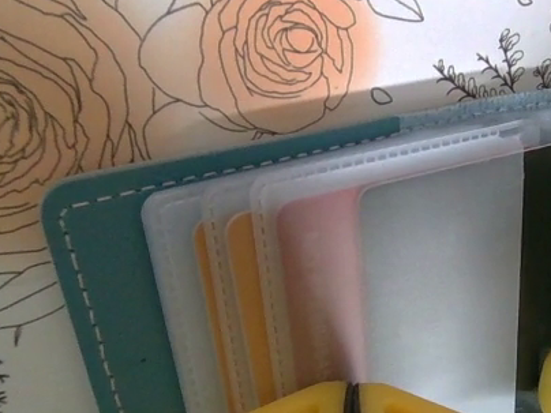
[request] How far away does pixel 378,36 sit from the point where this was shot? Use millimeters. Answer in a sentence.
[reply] That's 91 millimetres.
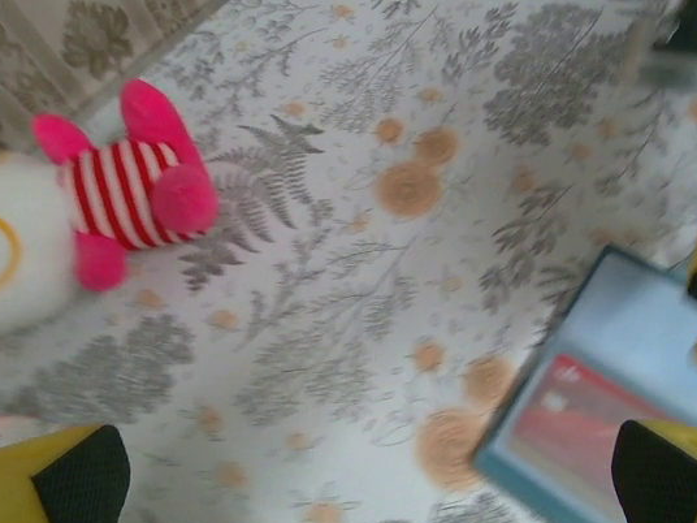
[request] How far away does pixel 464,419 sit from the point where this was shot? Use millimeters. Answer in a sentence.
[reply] That's 280 millimetres.
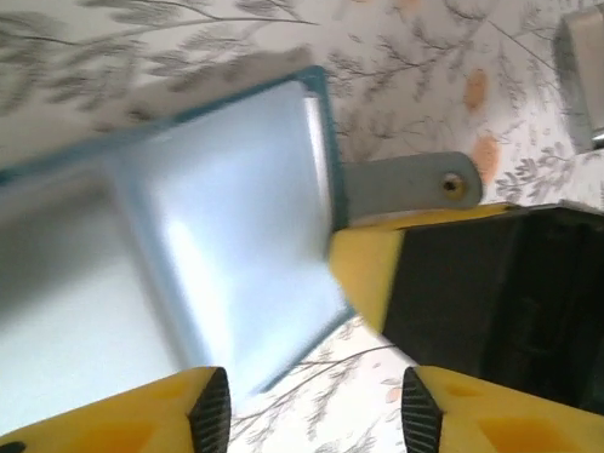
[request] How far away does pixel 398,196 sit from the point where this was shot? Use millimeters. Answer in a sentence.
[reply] That's 173 millimetres.
